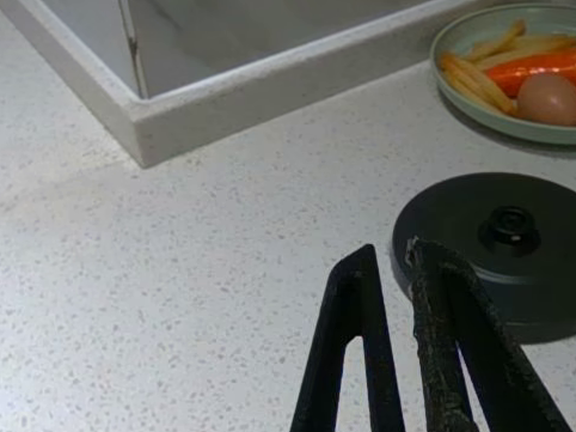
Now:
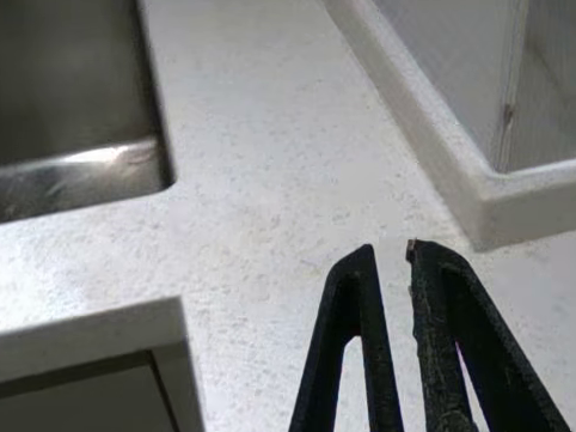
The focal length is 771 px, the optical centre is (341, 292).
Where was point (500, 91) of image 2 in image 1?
[122, 29]
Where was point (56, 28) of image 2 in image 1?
out of view
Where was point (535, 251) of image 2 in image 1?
[194, 159]
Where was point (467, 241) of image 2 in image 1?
[134, 162]
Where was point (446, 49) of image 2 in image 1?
[85, 9]
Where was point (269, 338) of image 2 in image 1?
out of view
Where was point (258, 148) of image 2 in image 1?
out of view
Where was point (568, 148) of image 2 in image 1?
[198, 71]
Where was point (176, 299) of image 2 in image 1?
out of view
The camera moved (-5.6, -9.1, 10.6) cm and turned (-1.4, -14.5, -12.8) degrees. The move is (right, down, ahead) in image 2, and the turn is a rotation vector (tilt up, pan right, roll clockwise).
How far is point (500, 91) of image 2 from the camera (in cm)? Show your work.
Same point in image 1: (122, 29)
Lens distortion: small
With the camera's turn undone = (122, 29) rotated by (1.4, 14.5, 12.8) degrees = (384, -4)
Disparity in x = 384 − 500 = -116 px
Pixels from centre = 384 − 341 = 43 px
Depth = (focal length × move right − pixels from centre × move ahead) ÷ disparity = (771 × (-5.6) − 43 × 10.6) ÷ (-116) = (-4317.6 − 455.8) ÷ (-116) = -4773.4 ÷ (-116) = 41.1 cm
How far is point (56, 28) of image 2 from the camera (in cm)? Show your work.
Same point in image 1: out of view, so can't triangulate
Depth ≈ 79.7 cm
